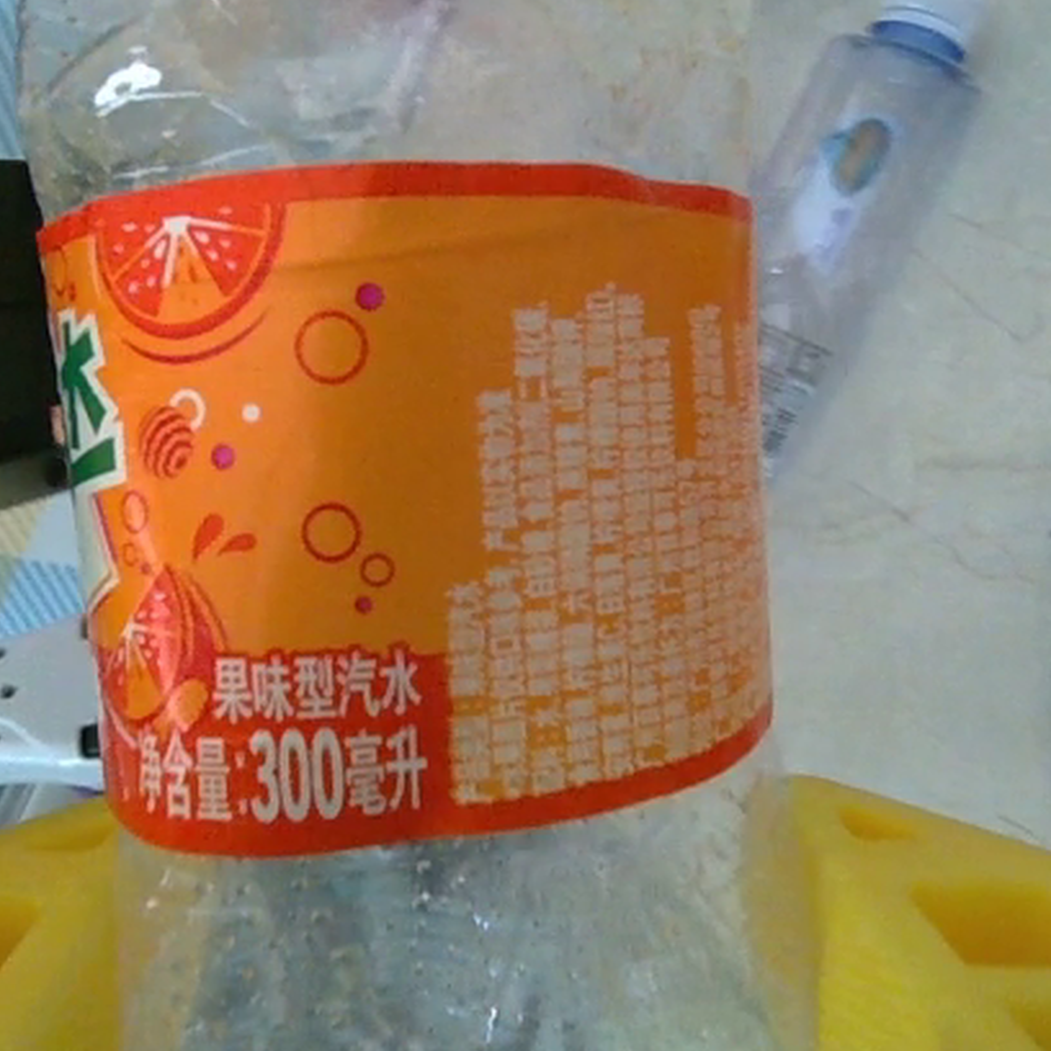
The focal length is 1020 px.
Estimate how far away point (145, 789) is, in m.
0.066
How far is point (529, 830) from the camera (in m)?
0.064
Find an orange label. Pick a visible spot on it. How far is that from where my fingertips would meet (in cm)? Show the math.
Where the fingertips would meet: at (472, 833), depth: about 9.3 cm
Orange label: at (413, 423), depth: about 6.2 cm
Forward = object depth - fingertip depth = 6.2 - 9.3 = -3.1 cm
Right of the fingertips: about -0.4 cm
Down from the fingertips: about -3.7 cm
Straight-line distance = sqrt(forward^2 + right^2 + down^2) = sqrt((-3.1)^2 + (-0.4)^2 + (-3.7)^2) = 4.8 cm
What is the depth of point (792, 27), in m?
0.420
